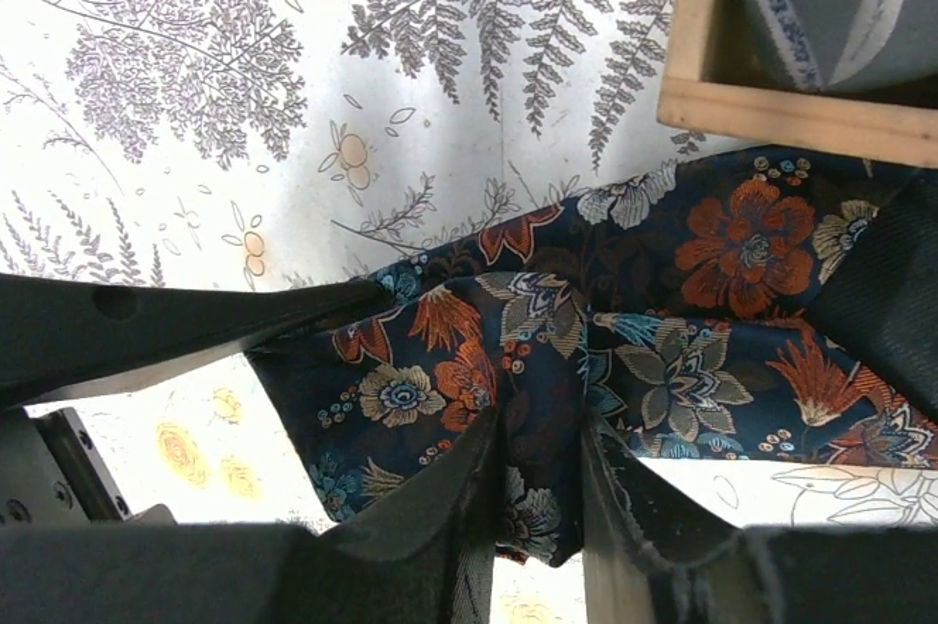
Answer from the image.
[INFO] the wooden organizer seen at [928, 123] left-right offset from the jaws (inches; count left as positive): -2.0
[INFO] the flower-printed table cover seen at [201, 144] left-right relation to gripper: left
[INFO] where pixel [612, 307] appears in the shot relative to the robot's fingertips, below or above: above
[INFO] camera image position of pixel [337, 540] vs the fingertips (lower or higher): lower
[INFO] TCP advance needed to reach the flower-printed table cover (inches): 4.2
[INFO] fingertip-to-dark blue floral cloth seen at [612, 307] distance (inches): 1.3
